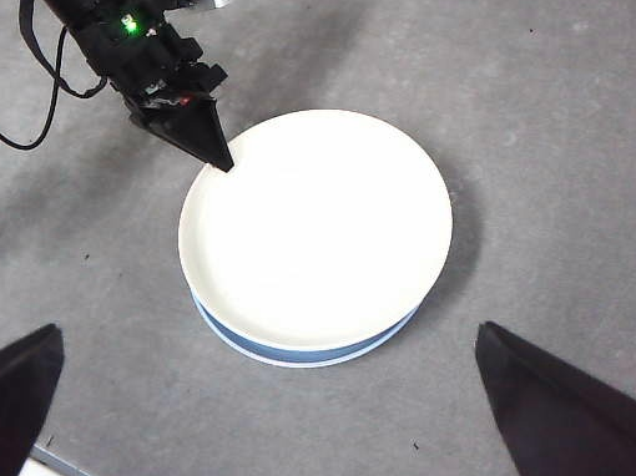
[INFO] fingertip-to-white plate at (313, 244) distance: 31 cm.
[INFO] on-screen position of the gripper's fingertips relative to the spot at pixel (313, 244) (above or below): Below.
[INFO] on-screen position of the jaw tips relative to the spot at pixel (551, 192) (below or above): Below.
